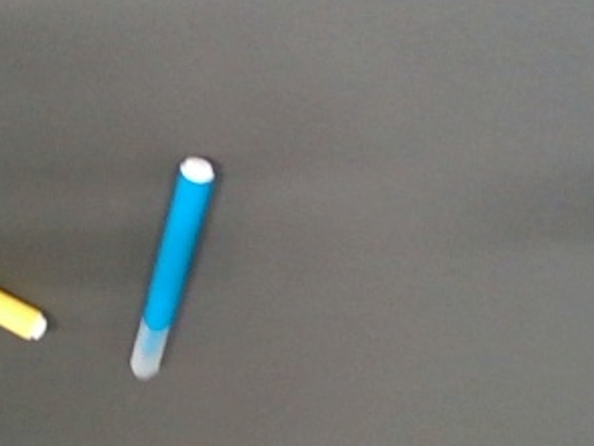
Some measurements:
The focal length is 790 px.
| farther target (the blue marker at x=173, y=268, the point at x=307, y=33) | the blue marker at x=173, y=268 |
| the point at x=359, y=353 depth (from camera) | 41.6 cm |
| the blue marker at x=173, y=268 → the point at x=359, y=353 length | 10.9 cm |
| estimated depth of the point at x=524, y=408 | 42.6 cm |
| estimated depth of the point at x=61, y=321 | 41.8 cm |
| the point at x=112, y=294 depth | 40.7 cm |
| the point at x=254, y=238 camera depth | 38.4 cm |
